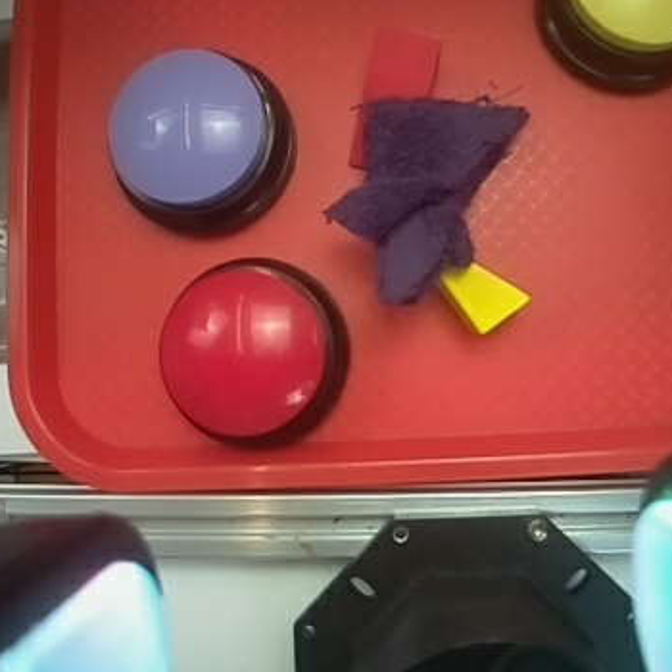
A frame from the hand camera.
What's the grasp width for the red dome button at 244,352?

roughly 8 centimetres

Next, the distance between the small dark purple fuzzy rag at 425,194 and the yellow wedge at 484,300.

roughly 5 centimetres

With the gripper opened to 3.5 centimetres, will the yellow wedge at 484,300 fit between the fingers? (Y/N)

Y

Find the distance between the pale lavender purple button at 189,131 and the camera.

roughly 27 centimetres

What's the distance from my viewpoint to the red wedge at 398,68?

roughly 29 centimetres

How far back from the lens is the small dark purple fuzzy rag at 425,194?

roughly 25 centimetres

